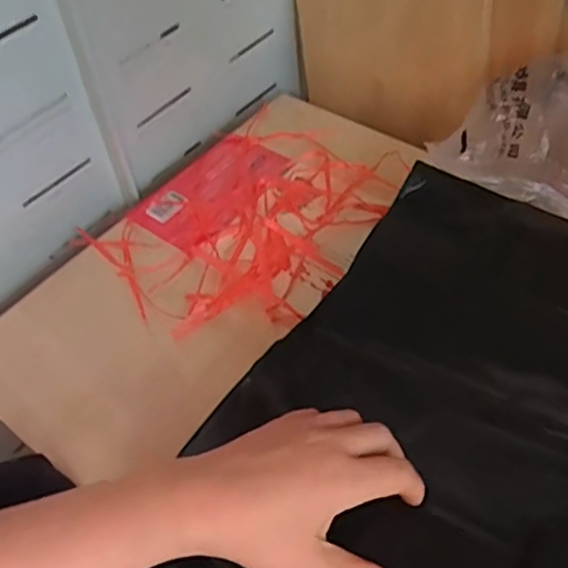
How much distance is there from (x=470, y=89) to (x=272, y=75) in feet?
0.896

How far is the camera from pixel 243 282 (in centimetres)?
57.8

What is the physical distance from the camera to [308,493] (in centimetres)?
32.6

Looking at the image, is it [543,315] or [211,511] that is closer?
[211,511]

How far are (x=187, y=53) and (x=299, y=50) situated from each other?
0.636ft

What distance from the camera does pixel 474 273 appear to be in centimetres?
48.3

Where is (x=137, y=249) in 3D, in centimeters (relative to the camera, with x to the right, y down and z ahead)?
(-15.0, -3.5, 62.7)

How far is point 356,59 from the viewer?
75.3 cm

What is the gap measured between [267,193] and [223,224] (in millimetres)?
61

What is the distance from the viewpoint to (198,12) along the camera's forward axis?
2.222ft

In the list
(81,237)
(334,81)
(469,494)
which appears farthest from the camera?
(334,81)

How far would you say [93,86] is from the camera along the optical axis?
61.2 cm

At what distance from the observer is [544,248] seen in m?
0.492

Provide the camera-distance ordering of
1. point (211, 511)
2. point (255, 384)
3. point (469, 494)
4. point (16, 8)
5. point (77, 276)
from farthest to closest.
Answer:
point (77, 276) > point (16, 8) > point (255, 384) > point (469, 494) > point (211, 511)

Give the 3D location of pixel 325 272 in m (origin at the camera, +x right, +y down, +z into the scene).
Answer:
(0.041, -0.012, 0.612)

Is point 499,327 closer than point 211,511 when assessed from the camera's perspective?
No

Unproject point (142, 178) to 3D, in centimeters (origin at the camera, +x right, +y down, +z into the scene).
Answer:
(-17.2, -12.7, 74.3)

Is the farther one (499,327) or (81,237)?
(81,237)

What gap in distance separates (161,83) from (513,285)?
1.439 feet

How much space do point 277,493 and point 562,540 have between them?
0.181 metres

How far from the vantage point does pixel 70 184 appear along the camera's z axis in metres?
0.648

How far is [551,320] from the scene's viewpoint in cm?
46.1

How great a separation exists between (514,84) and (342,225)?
21.4cm
